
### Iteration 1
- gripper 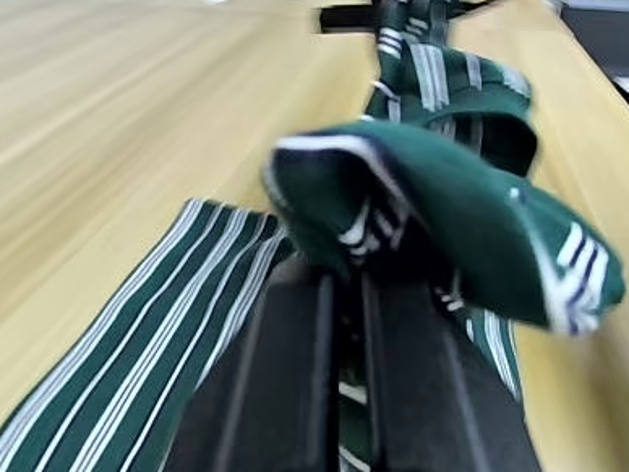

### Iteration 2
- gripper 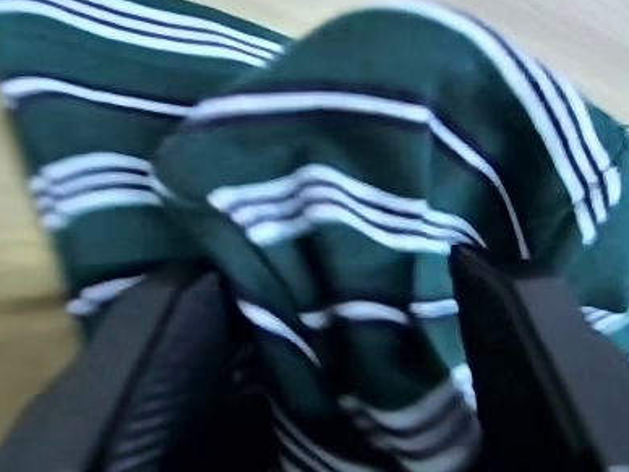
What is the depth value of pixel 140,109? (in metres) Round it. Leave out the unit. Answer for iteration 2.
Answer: 0.11
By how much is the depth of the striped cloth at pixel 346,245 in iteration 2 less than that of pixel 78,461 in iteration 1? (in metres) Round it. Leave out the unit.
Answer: 0.10
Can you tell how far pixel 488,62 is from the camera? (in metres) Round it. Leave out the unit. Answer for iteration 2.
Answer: 0.10
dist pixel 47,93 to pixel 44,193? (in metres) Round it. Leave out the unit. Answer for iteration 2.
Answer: 0.02
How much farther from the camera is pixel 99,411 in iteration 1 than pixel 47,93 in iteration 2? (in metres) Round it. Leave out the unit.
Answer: 0.11
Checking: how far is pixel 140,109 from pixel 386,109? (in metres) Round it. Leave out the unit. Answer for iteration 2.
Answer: 0.05
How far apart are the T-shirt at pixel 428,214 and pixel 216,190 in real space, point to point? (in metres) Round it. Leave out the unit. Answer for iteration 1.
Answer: 0.30
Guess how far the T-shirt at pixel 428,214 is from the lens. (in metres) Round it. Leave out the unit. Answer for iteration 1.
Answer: 0.07
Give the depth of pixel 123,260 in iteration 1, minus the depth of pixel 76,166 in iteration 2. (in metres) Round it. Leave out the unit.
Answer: 0.19
